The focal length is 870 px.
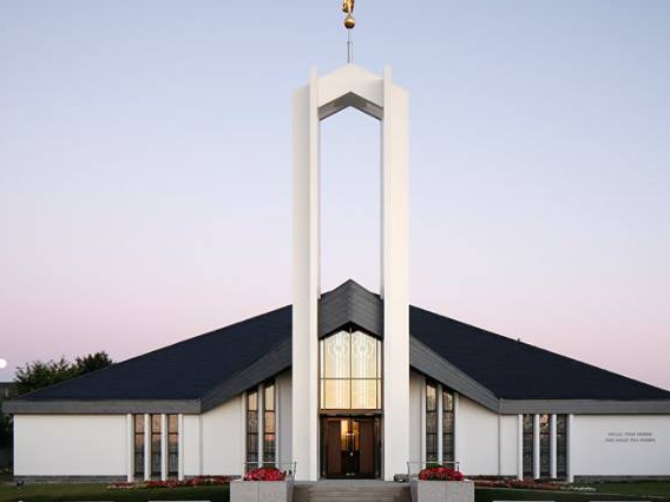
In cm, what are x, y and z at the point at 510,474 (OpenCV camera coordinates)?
(653, 833, 3234)

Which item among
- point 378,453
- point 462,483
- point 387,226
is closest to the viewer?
point 462,483

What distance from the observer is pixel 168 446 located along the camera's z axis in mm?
32475

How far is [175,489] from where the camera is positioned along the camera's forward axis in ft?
76.2

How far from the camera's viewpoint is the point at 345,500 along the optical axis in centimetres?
2335

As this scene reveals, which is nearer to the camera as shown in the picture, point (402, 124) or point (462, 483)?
point (462, 483)

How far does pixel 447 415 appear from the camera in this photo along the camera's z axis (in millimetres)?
32581

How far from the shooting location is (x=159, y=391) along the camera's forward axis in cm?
3284

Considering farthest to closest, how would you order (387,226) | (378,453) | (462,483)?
1. (378,453)
2. (387,226)
3. (462,483)

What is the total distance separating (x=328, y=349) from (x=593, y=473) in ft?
37.0

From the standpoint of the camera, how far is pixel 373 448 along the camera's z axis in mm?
32528

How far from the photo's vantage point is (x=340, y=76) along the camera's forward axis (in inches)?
1109

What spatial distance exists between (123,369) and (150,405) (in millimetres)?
4216

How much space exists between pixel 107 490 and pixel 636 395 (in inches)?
772

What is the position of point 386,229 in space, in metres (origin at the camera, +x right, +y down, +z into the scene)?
(1.61, -0.68, 27.20)

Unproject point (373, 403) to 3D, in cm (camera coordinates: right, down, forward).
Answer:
(136, 540, 3066)

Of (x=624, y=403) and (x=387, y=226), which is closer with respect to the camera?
(x=387, y=226)

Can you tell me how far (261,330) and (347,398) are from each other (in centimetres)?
894

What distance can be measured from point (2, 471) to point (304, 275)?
26908mm

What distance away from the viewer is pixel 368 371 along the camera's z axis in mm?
30687

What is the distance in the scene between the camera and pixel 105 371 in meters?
35.6

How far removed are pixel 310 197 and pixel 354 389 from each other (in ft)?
24.9

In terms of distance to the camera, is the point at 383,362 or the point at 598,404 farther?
the point at 598,404
